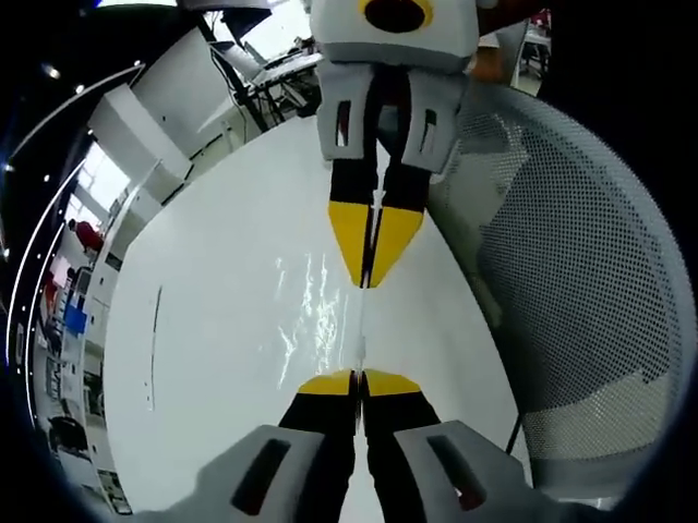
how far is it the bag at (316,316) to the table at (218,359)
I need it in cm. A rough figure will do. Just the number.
17
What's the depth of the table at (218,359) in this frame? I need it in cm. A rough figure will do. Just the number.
27
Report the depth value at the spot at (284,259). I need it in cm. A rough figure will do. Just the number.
31
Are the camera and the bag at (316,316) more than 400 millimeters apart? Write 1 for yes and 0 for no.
0
